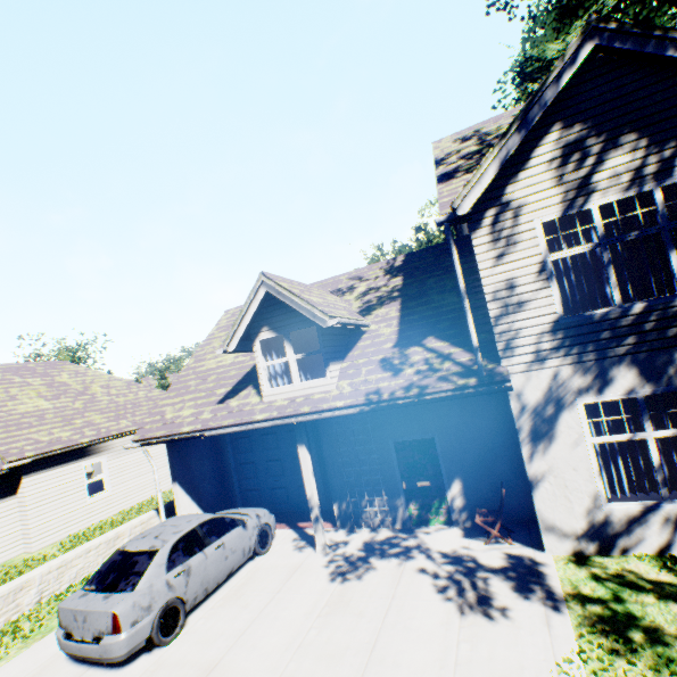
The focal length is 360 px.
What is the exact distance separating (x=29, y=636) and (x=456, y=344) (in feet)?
37.0

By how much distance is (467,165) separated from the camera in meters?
9.29

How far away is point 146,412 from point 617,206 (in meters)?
20.8

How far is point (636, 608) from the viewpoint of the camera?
526 centimetres

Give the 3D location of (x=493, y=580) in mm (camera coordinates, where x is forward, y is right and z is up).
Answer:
(6484, 2792, -4371)

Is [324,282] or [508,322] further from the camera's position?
[324,282]

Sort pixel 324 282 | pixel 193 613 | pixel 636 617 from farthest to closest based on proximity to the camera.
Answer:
1. pixel 324 282
2. pixel 193 613
3. pixel 636 617

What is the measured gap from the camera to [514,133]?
6713 millimetres

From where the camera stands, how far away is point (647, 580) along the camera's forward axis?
18.8 ft

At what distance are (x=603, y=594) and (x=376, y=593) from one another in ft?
12.3

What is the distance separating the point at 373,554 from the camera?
8225 mm

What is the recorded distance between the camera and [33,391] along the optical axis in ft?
55.9

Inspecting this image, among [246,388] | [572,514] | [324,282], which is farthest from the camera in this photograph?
[324,282]

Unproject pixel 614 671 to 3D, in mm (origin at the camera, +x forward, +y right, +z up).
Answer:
(4381, 3387, -4084)

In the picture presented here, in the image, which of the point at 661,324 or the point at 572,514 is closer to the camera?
the point at 661,324

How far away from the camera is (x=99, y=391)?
1922 cm

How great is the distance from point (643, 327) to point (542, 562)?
467cm

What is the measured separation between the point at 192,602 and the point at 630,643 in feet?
24.1

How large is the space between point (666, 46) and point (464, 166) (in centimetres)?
401

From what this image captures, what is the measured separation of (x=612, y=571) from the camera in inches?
241

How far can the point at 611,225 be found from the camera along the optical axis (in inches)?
267

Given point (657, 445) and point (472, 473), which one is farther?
point (472, 473)

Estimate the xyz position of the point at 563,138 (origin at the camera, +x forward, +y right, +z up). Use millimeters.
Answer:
(6860, 4244, 3763)
